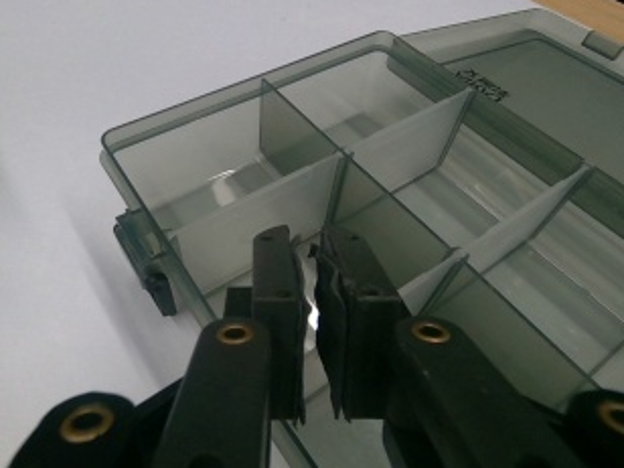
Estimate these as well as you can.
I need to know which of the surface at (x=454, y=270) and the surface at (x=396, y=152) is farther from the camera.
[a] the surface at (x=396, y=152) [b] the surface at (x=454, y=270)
[a] the surface at (x=396, y=152)
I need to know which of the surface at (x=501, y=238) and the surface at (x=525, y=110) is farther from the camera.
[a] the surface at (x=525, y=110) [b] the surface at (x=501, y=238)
[a] the surface at (x=525, y=110)
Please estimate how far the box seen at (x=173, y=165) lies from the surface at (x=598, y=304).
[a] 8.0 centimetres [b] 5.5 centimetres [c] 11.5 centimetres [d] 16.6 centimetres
[d] 16.6 centimetres
